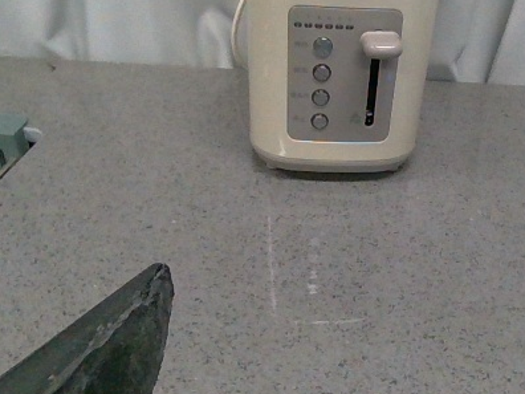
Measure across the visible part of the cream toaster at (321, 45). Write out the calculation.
Actual size ≈ 14.5 cm
Edges: (248, 45), (430, 45)
Size in pixels = 430 - 248 = 182 px
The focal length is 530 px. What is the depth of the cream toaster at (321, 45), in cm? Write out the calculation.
Distance from the camera = focal length × actual size / size in pixels = 530 × 14.5 / 182 = 42.2 cm
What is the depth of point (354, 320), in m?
0.349
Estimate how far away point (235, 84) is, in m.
0.667
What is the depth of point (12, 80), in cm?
64.0
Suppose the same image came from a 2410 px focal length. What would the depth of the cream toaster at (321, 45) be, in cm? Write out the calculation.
Distance from the camera = focal length × actual size / size in pixels = 2410 × 14.5 / 182 = 192.0 cm
